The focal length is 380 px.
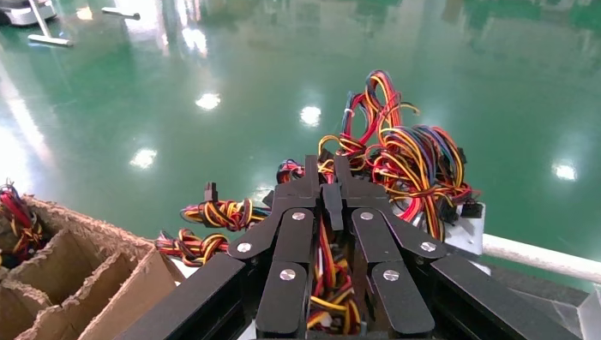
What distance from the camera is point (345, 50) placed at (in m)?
3.448

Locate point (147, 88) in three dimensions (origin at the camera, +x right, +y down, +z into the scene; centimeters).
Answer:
(-117.3, -62.6, 285.5)

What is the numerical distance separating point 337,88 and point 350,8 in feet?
6.616

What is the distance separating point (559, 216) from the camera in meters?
2.001

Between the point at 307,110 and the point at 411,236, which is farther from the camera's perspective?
the point at 307,110

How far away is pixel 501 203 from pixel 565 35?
9.528 feet

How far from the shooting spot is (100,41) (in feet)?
11.695

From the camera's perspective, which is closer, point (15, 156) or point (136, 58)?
point (15, 156)

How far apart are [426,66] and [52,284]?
3331mm

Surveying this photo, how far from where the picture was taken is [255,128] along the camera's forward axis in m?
2.445

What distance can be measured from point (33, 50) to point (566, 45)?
16.768ft

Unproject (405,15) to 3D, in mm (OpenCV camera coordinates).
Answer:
(1222, -1793, 4285)

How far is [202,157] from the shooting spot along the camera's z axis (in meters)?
2.224

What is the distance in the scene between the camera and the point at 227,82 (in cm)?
292.7

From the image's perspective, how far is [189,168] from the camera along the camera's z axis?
2.142 metres

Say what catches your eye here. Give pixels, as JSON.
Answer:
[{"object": "wires", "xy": [327, 274]}]

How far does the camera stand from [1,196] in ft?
1.664

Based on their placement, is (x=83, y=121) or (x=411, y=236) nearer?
(x=411, y=236)
